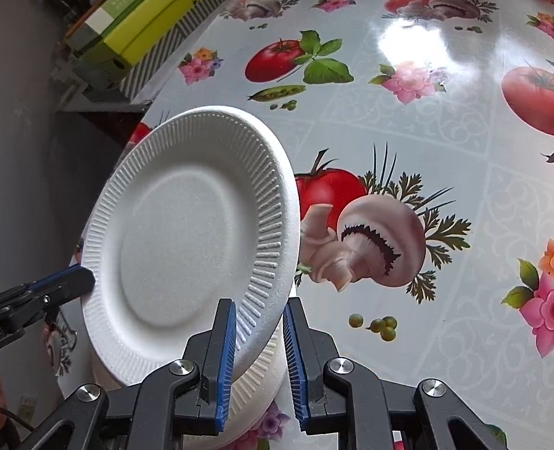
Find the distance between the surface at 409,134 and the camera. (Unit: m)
0.18 metres

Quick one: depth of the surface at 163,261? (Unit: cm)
17 centimetres

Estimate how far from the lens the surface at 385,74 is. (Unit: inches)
8 inches

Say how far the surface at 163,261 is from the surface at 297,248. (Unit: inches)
4 inches

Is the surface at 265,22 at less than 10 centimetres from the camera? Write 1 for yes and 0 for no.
0

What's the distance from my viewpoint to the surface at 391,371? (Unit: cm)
13 centimetres

